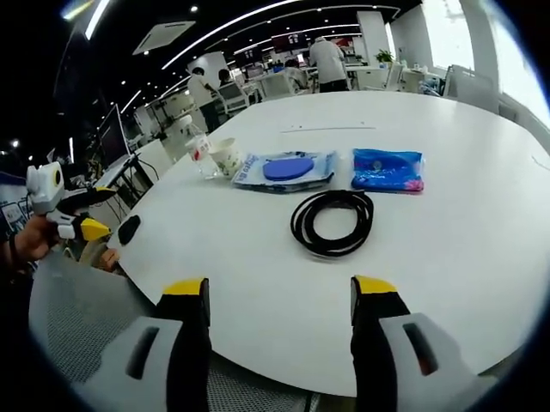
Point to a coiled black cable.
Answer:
(333, 222)

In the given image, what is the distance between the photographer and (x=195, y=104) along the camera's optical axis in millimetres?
2951

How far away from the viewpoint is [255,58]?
2.645 metres

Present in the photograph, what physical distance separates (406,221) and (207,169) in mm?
439

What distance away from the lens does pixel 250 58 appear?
2.643m

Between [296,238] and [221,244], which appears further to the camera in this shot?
[221,244]

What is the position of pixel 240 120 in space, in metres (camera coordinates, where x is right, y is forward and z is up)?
(-0.194, 0.855, 0.425)

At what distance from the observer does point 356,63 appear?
3.596 m

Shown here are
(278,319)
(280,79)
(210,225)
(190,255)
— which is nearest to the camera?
(278,319)

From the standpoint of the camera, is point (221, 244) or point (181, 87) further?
point (181, 87)

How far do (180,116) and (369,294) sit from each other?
5.683m

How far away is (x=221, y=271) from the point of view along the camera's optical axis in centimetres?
23.7

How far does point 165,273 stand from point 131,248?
18.8cm

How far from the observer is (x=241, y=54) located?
2609mm

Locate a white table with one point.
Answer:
(481,224)

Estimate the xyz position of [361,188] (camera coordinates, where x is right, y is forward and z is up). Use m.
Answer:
(0.137, 0.277, 0.024)

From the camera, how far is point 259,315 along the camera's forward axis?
7.00 inches

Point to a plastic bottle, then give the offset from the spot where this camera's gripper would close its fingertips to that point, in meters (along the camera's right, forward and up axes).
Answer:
[197, 148], offset (-0.204, 0.263, 0.185)

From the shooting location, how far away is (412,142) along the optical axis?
335 mm

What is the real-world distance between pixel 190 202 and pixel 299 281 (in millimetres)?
320
